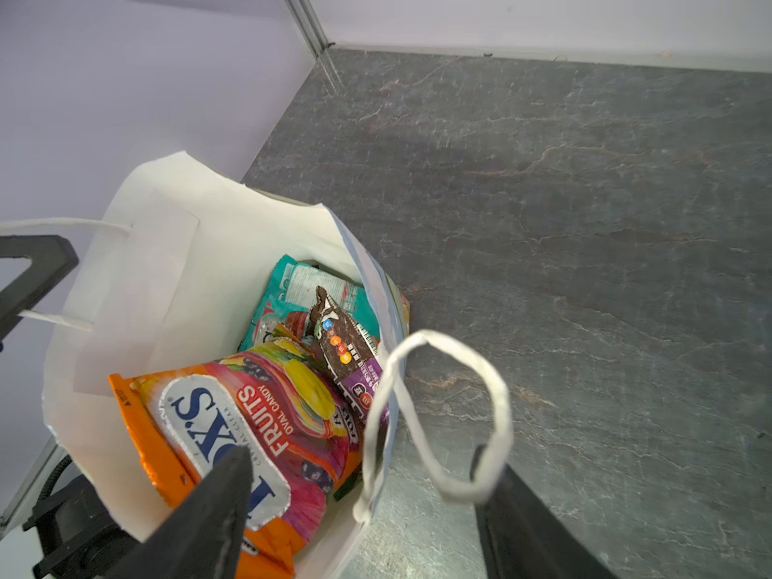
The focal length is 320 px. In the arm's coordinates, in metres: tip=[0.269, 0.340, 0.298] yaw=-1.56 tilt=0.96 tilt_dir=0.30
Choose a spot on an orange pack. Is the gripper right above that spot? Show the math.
Orange pack: pixel (260, 401)
Going straight down, the gripper lands at: (465, 453)
Error right in the picture ≈ -0.098 m
Error up in the picture ≈ 0.028 m
Picture right, in the arm's axes = (cos(yaw), sin(yaw)) = (cos(-1.56), sin(-1.56)) = (0.011, -1.000)
Picture up, in the arm's axes = (-sin(yaw), cos(yaw)) = (1.000, 0.011)
Move = error right * picture right + error up * picture up = -0.098 * (0.011, -1.000) + 0.028 * (1.000, 0.011) = (0.027, 0.098) m
New position = tip + move = (0.269, 0.340) + (0.027, 0.098) = (0.296, 0.438) m
Distance to move = sqrt(0.027^2 + 0.098^2) = 0.102 m
Lined up (within 0.02 m)? 0.102 >= 0.02, so no
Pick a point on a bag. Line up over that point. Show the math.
Bag: pixel (170, 282)
Going straight down, the gripper lands at: (465, 453)
Error right in the picture ≈ -0.167 m
Error up in the picture ≈ 0.104 m
Picture right, in the arm's axes = (cos(yaw), sin(yaw)) = (cos(-1.56), sin(-1.56)) = (0.011, -1.000)
Picture up, in the arm's axes = (-sin(yaw), cos(yaw)) = (1.000, 0.011)
Move = error right * picture right + error up * picture up = -0.167 * (0.011, -1.000) + 0.104 * (1.000, 0.011) = (0.102, 0.168) m
New position = tip + move = (0.269, 0.340) + (0.102, 0.168) = (0.371, 0.508) m
Distance to move = sqrt(0.102^2 + 0.168^2) = 0.197 m
Lined up to begin with (within 0.02 m)? 0.197 >= 0.02, so no
